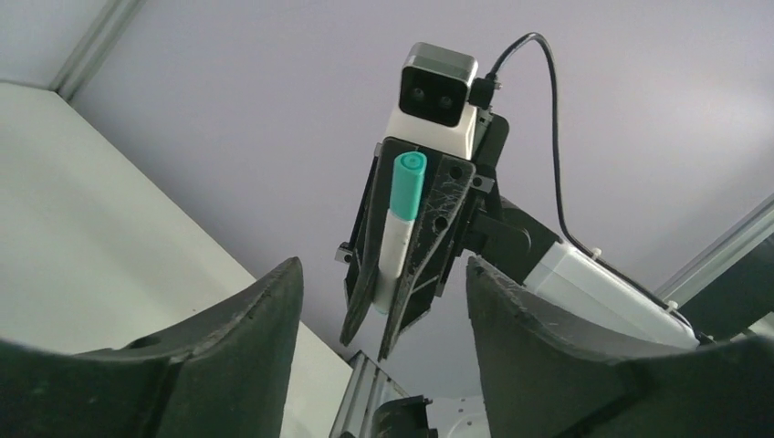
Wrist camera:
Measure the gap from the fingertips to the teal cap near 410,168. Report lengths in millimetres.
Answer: 39 millimetres
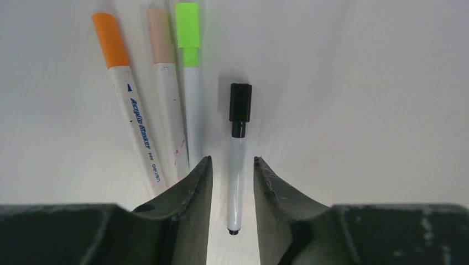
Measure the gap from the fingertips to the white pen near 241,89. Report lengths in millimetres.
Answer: 45 millimetres
